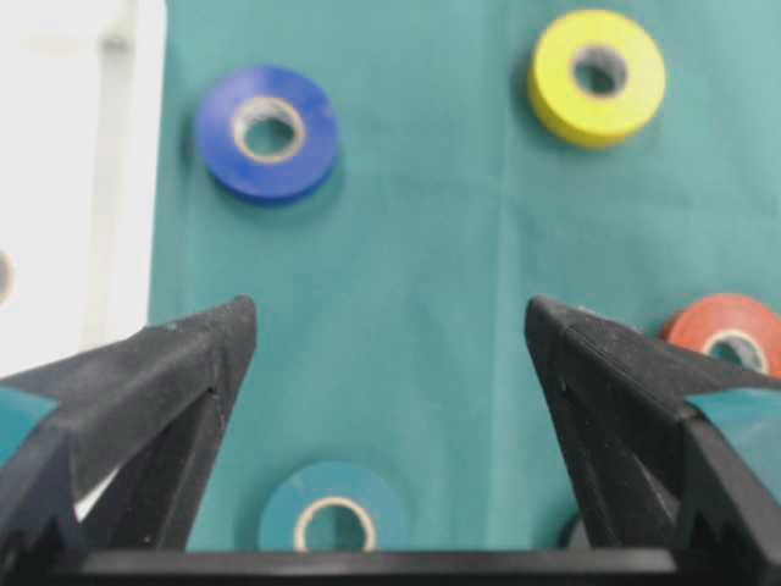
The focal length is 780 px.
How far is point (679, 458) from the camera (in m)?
0.093
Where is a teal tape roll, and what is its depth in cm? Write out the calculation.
Location: (332, 526)
Endpoints: (265, 506), (402, 506)
Size in the image = 402 − 265 = 137 px
True size ≈ 6.5 cm
Distance = focal length × true size ÷ size in the image = 780 × 6.5 ÷ 137 = 37.0 cm
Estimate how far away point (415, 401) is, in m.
0.404
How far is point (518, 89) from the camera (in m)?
0.449
